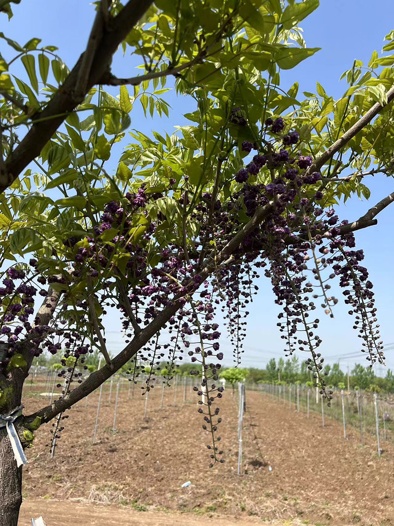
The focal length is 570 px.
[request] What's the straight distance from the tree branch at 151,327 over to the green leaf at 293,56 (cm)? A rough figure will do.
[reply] 61 centimetres
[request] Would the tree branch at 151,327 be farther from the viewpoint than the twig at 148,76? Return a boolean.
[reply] true
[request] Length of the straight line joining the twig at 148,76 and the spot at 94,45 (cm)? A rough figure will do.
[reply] 9 centimetres
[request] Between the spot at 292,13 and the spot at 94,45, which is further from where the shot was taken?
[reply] the spot at 292,13
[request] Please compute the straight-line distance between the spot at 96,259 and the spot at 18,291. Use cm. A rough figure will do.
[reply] 20 centimetres
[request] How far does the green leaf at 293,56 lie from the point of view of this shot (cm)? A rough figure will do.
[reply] 98 centimetres
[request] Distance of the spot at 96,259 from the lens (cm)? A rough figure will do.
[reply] 114 centimetres
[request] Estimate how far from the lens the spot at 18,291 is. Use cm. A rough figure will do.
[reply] 120 centimetres
